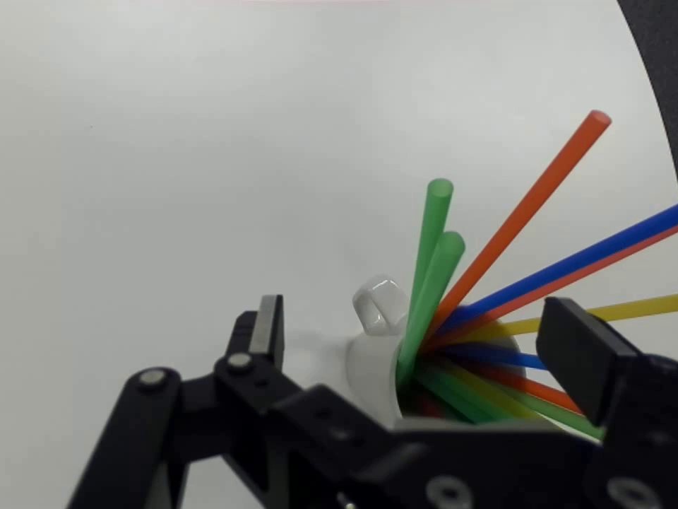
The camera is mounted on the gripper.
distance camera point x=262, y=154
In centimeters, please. Approximately 36.9 cm
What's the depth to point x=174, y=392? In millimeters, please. Approximately 104 mm
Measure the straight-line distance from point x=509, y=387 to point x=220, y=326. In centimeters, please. Approximately 19.3 cm
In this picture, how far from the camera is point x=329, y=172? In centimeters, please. Approximately 38.6 cm
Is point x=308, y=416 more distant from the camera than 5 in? No
